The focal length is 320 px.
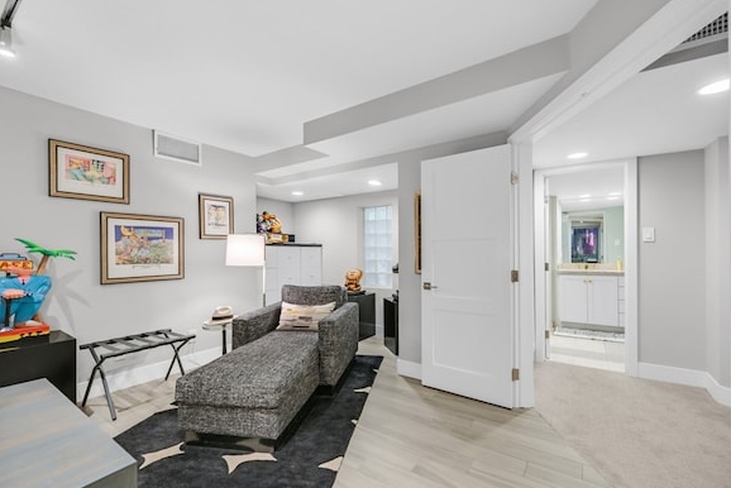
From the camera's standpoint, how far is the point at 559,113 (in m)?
1.93

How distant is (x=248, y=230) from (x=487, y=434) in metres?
3.18

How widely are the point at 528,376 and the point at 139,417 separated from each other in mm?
2901

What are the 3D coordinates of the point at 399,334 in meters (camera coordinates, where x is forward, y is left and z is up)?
(3.20, -0.35, -0.92)

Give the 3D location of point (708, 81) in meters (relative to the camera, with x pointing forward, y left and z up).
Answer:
(1.77, -1.92, 0.90)

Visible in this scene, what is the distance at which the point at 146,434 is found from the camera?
2080 mm

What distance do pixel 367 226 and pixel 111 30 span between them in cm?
383

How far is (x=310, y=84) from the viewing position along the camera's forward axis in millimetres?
2261

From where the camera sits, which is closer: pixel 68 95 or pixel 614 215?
pixel 68 95

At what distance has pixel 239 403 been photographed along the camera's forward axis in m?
1.87

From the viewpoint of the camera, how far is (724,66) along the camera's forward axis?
1.63 m

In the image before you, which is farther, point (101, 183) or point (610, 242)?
point (610, 242)

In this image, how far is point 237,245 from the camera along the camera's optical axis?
3.20m

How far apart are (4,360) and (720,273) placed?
519 centimetres

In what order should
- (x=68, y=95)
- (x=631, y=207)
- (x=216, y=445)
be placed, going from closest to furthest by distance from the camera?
(x=216, y=445) → (x=68, y=95) → (x=631, y=207)

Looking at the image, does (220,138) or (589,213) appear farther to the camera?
(589,213)

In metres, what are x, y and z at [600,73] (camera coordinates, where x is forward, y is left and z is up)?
(1.53, -1.12, 0.81)

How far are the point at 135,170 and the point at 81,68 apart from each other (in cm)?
103

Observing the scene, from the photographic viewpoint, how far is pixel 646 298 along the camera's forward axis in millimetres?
3009

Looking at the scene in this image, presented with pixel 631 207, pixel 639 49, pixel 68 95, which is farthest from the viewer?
pixel 631 207

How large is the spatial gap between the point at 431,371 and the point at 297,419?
1.22 m

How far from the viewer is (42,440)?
42.2 inches

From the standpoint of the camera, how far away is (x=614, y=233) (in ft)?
17.4
